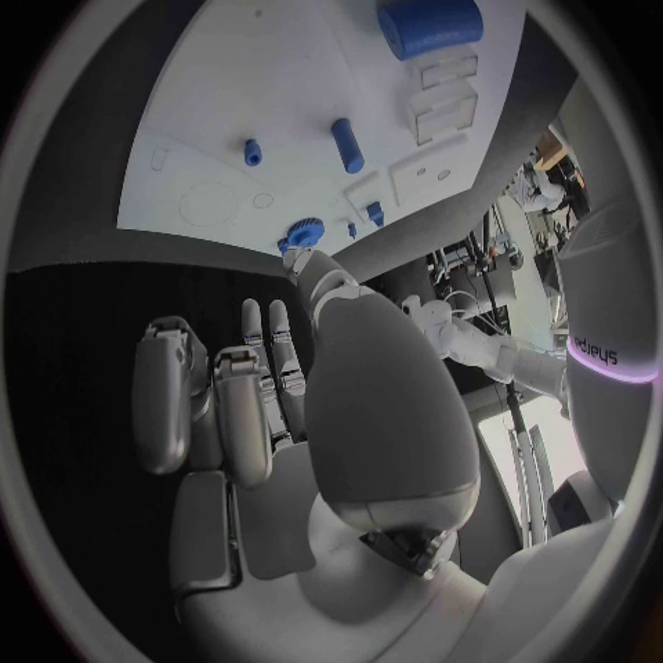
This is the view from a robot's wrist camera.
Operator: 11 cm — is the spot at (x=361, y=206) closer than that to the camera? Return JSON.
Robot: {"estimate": false}
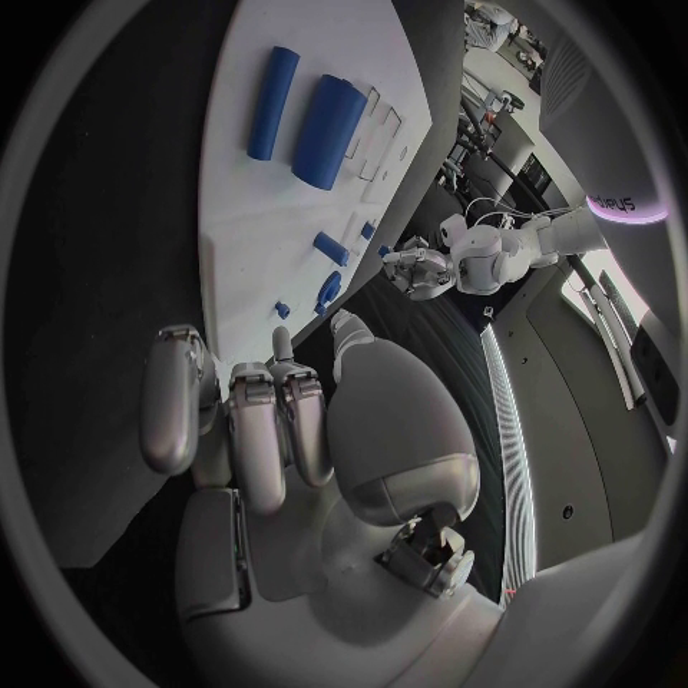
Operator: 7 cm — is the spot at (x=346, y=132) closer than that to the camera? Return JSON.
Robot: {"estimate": false}
